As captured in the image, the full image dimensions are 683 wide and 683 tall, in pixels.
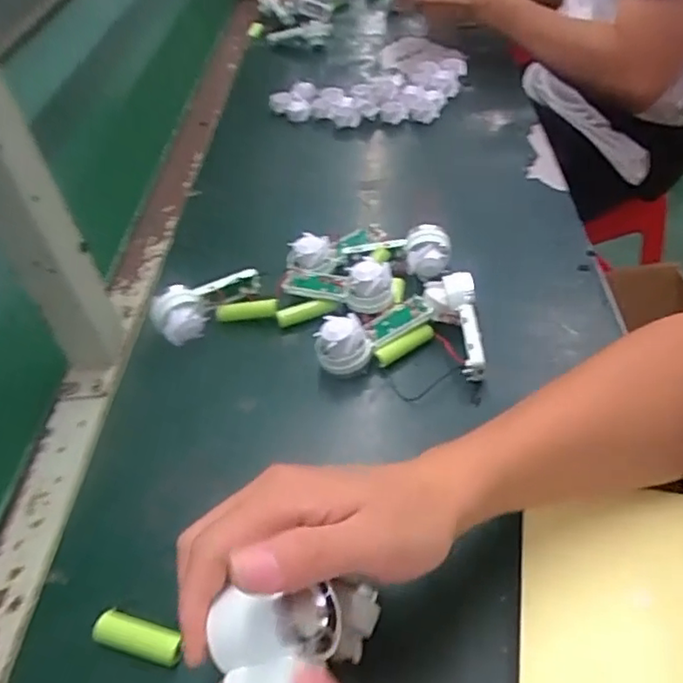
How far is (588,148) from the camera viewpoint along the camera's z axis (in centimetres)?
90.6

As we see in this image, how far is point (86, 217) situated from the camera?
186.6 centimetres

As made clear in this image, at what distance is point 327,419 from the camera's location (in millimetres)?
456

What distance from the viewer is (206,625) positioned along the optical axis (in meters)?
0.259

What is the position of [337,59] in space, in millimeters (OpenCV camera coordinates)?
(-6, -400, 880)

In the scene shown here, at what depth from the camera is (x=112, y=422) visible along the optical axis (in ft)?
1.532

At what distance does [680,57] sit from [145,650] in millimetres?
860

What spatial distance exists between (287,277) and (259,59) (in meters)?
0.514

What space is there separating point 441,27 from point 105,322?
653 mm

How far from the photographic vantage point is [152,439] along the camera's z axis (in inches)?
17.99

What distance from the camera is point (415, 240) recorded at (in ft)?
1.726

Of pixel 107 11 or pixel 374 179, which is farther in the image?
pixel 107 11

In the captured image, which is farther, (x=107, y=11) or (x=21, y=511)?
(x=107, y=11)

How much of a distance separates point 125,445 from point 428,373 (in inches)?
9.04

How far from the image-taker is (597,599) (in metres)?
0.352

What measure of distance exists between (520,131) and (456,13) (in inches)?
9.77

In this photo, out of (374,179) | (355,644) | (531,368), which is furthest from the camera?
(374,179)

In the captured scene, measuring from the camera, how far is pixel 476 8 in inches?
32.34

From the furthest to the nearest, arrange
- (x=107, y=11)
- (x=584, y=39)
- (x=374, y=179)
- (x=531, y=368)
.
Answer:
1. (x=107, y=11)
2. (x=584, y=39)
3. (x=374, y=179)
4. (x=531, y=368)

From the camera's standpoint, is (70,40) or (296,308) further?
(70,40)

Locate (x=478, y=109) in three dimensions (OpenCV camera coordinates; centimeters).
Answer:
(16.2, -27.5, 73.3)

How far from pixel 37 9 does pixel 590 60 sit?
134.3cm

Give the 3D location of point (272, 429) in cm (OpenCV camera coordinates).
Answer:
(-5.0, 6.4, 45.2)
